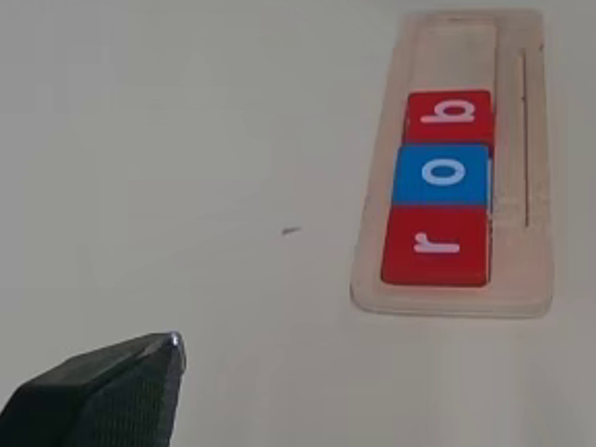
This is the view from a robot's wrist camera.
Set the gripper width for the blue block at (437, 174): how wide is it (cm)? Answer: 3.0 centimeters.
I want to know how far the blue block at (437, 174) is from the camera. Use cm. Answer: 26.6 centimeters.
Camera distance of the pale wooden tray (cm)? Answer: 32.3 centimeters.
